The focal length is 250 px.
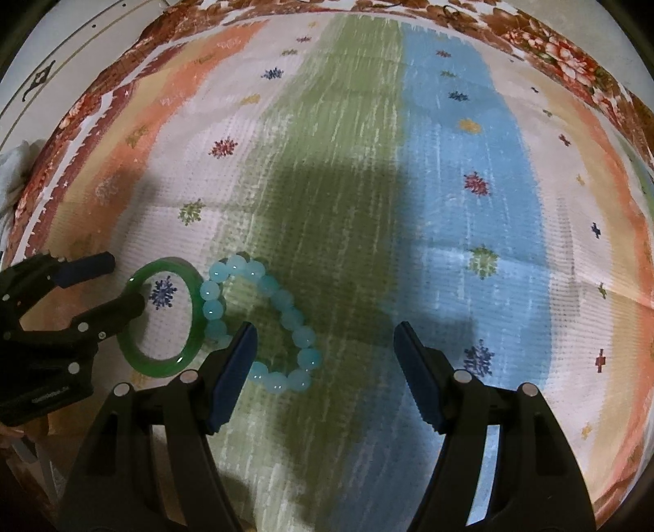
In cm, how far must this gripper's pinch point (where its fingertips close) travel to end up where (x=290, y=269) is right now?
4.1

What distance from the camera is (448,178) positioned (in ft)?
0.494

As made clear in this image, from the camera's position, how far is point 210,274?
136mm

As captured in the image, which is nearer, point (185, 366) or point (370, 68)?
point (185, 366)

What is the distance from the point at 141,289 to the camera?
0.452 ft

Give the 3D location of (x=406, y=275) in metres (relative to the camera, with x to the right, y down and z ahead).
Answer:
(0.043, 0.006, 0.132)

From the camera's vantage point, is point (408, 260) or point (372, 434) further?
point (408, 260)

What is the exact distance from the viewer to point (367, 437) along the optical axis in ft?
0.345

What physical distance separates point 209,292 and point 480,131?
0.792ft

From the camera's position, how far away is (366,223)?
14.4 centimetres

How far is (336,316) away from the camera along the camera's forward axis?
0.128 metres

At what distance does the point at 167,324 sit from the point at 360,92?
0.236m

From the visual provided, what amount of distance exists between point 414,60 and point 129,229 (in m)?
0.338

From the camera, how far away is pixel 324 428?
0.108 m

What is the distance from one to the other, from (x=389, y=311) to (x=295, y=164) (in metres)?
0.112

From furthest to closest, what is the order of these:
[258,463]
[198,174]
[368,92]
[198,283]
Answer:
1. [368,92]
2. [198,174]
3. [198,283]
4. [258,463]

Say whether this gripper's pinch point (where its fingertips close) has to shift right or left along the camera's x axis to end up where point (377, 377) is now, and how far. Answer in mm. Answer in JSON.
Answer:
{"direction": "right", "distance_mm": 24}

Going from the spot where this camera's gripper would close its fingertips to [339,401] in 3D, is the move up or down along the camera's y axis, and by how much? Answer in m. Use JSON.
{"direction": "down", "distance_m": 0.032}

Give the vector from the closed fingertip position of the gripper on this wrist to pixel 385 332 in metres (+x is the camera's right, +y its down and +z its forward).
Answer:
(0.029, -0.002, -0.006)

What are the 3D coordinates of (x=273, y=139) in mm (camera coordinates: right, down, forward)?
(-41, -94, 170)

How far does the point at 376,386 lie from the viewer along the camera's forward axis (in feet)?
0.375

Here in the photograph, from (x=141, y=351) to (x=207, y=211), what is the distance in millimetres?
104

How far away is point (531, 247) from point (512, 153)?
0.292ft

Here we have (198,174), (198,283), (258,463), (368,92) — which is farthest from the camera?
(368,92)

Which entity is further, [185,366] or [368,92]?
[368,92]

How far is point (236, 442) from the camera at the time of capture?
10.6 cm

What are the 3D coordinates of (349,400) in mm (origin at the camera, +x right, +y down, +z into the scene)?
(11, 68, 113)
